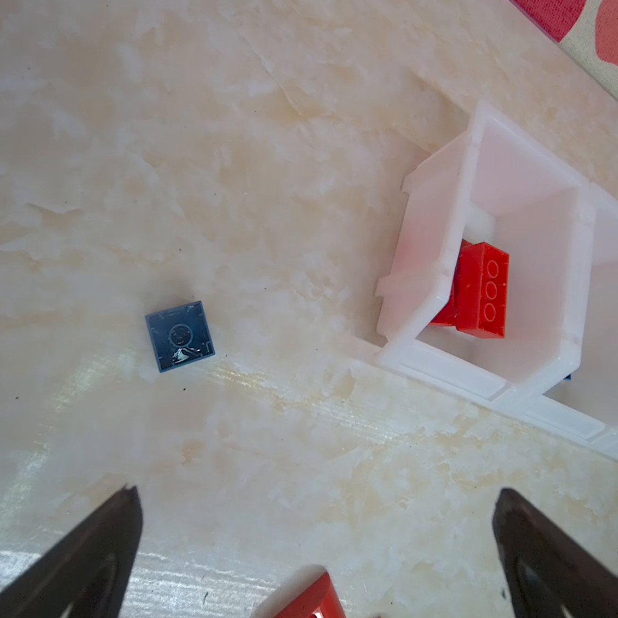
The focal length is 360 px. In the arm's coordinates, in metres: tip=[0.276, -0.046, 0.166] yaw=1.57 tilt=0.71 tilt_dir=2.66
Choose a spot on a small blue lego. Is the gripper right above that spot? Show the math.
Small blue lego: at (180, 337)
Where the gripper would land: (222, 419)
Error right in the picture ~ -0.029 m
Error up in the picture ~ 0.048 m
Picture right, in the arm's axes = (cos(yaw), sin(yaw)) = (cos(1.57), sin(1.57)) = (0.001, 1.000)
Picture up, in the arm's axes = (-sin(yaw), cos(yaw)) = (-1.000, 0.001)
Move = error right * picture right + error up * picture up = -0.029 * (0.001, 1.000) + 0.048 * (-1.000, 0.001) = (-0.048, -0.029) m
Target = tip + move = (0.276, -0.046) + (-0.048, -0.029) = (0.228, -0.075) m
Length of the move = sqrt((-0.048)**2 + (-0.029)**2) = 0.056 m
Lined up (within 0.02 m)? 0.056 >= 0.02, so no
